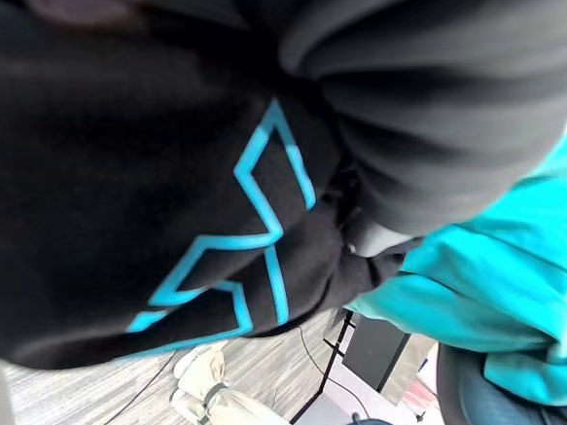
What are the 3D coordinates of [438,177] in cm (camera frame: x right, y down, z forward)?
(3.6, -0.8, 6.8)

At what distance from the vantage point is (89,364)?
2.62 inches

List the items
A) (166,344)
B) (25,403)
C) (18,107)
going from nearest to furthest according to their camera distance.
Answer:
(18,107)
(166,344)
(25,403)

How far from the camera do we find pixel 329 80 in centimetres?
6.4

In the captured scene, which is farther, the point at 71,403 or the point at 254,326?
the point at 71,403

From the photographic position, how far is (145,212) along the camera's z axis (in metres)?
0.061

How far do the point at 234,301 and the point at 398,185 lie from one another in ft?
0.172

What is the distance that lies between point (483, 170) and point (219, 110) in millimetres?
59

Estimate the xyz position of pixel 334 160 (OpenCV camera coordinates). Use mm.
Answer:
(14, -14, 80)

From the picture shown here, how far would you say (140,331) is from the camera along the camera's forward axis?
6.9 centimetres

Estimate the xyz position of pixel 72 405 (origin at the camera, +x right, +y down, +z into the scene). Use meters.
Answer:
(-0.595, 0.543, 0.828)

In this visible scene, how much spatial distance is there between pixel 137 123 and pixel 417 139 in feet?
0.187

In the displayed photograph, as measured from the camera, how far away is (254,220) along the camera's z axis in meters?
0.071

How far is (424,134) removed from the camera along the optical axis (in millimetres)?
60

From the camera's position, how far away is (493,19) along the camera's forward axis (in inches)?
1.62

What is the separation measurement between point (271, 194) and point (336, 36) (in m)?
0.035

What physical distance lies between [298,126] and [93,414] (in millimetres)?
1172

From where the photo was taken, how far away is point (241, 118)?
0.065 m

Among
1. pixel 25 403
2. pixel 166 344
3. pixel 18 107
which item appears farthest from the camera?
pixel 25 403

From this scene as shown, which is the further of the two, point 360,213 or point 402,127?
point 360,213

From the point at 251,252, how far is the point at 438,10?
2.31 inches

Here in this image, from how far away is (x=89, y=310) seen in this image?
59 millimetres

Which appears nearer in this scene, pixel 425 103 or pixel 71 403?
pixel 425 103
